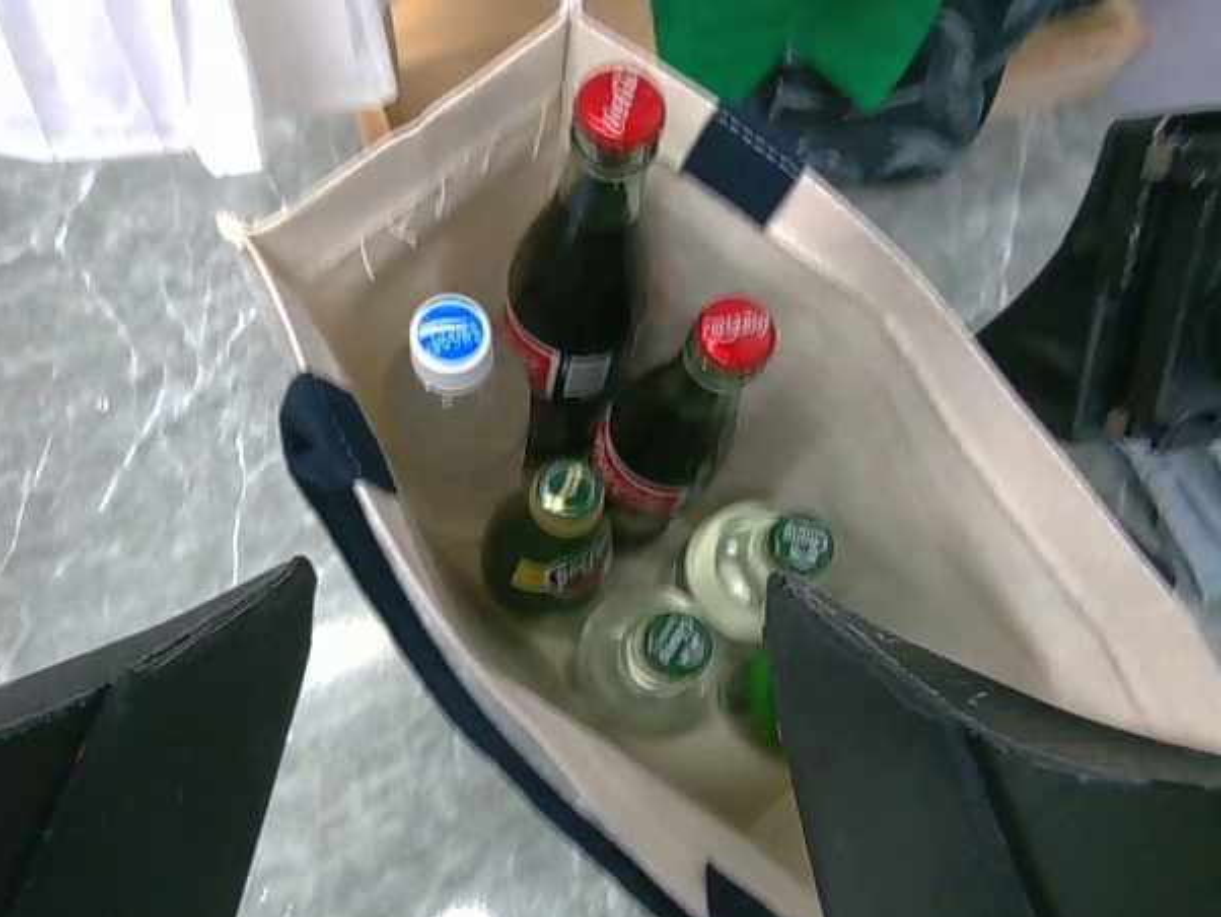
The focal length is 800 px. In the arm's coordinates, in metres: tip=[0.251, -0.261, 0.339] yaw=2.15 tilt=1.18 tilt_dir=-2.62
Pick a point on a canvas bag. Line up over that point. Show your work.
Canvas bag: at (980, 548)
Spot straight below the gripper: (481, 685)
Gap right in the image ~ 0.175 m
Gap up in the image ~ 0.042 m
Image right, in the arm's axes = (cos(yaw), sin(yaw)) = (cos(2.15), sin(2.15)) = (-0.547, 0.837)
Image up, in the arm's axes = (-sin(yaw), cos(yaw)) = (-0.837, -0.547)
Move = gap right * image right + gap up * image up = 0.175 * (-0.547, 0.837) + 0.042 * (-0.837, -0.547) = (-0.131, 0.124) m
New position = tip + move = (0.251, -0.261) + (-0.131, 0.124) = (0.120, -0.137) m
Distance to move = sqrt((-0.131)**2 + 0.124**2) = 0.180 m
Lined up before moving (within 0.02 m)? 0.180 >= 0.02, so no
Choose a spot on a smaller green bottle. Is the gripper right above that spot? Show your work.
Smaller green bottle: at (546, 546)
Spot straight below the gripper: (481, 685)
Gap right in the image ~ 0.020 m
Gap up in the image ~ 0.050 m
Image right, in the arm's axes = (cos(yaw), sin(yaw)) = (cos(2.15), sin(2.15)) = (-0.547, 0.837)
Image up, in the arm's axes = (-sin(yaw), cos(yaw)) = (-0.837, -0.547)
Move = gap right * image right + gap up * image up = 0.020 * (-0.547, 0.837) + 0.050 * (-0.837, -0.547) = (-0.053, -0.011) m
New position = tip + move = (0.251, -0.261) + (-0.053, -0.011) = (0.198, -0.272) m
Distance to move = sqrt((-0.053)**2 + (-0.011)**2) = 0.054 m
Lined up (within 0.02 m)? 0.054 >= 0.02, so no
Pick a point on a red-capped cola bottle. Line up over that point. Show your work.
Red-capped cola bottle: at (575, 315)
Spot straight below the gripper: (481, 685)
Gap right in the image ~ 0.024 m
Gap up in the image ~ 0.132 m
Image right, in the arm's axes = (cos(yaw), sin(yaw)) = (cos(2.15), sin(2.15)) = (-0.547, 0.837)
Image up, in the arm's axes = (-sin(yaw), cos(yaw)) = (-0.837, -0.547)
Move = gap right * image right + gap up * image up = 0.024 * (-0.547, 0.837) + 0.132 * (-0.837, -0.547) = (-0.124, -0.052) m
New position = tip + move = (0.251, -0.261) + (-0.124, -0.052) = (0.127, -0.313) m
Distance to move = sqrt((-0.124)**2 + (-0.052)**2) = 0.134 m
Lined up before moving (within 0.02 m)? 0.134 >= 0.02, so no
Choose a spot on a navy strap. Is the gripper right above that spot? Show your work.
Navy strap: at (745, 161)
Spot straight below the gripper: (481, 685)
Gap right in the image ~ 0.073 m
Gap up in the image ~ 0.163 m
Image right, in the arm's axes = (cos(yaw), sin(yaw)) = (cos(2.15), sin(2.15)) = (-0.547, 0.837)
Image up, in the arm's axes = (-sin(yaw), cos(yaw)) = (-0.837, -0.547)
Move = gap right * image right + gap up * image up = 0.073 * (-0.547, 0.837) + 0.163 * (-0.837, -0.547) = (-0.176, -0.028) m
New position = tip + move = (0.251, -0.261) + (-0.176, -0.028) = (0.075, -0.289) m
Distance to move = sqrt((-0.176)**2 + (-0.028)**2) = 0.178 m
Lined up (within 0.02 m)? 0.178 >= 0.02, so no
